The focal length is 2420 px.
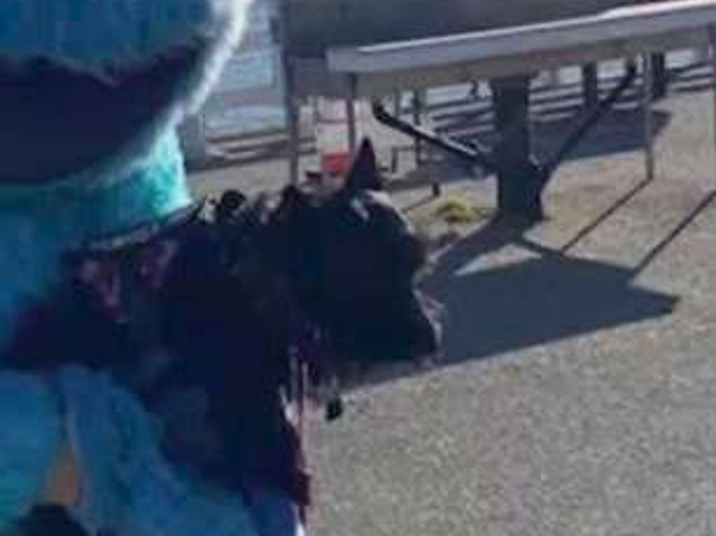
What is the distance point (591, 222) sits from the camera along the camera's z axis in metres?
9.61

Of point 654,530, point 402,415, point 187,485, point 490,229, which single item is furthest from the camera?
point 490,229

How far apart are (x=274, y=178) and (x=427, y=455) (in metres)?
5.09

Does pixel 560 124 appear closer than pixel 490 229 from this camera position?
No

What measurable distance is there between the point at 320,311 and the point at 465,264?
6524mm

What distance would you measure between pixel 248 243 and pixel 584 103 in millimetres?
10221

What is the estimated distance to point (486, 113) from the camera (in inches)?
543

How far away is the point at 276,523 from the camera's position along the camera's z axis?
7.81 ft

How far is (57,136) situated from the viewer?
96.2 inches

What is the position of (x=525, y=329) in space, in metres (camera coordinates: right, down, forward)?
(0.53, 0.20, 7.77)

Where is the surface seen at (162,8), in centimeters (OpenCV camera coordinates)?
(-20, -27, 248)

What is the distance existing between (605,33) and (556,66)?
0.27 meters

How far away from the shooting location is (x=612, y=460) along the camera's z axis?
6216 millimetres

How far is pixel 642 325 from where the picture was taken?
7744 millimetres

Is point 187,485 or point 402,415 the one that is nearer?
point 187,485

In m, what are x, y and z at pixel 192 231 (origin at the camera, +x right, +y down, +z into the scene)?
(-0.16, -0.03, 2.33)

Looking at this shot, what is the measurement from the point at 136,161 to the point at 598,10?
769 cm

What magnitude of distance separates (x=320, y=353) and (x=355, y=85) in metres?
6.49

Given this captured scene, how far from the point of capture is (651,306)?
8.01 metres

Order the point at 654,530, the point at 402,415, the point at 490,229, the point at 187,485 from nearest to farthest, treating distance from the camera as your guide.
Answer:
the point at 187,485 → the point at 654,530 → the point at 402,415 → the point at 490,229

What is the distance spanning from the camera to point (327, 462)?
248 inches

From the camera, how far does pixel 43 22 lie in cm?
239

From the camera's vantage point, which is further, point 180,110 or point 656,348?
point 656,348
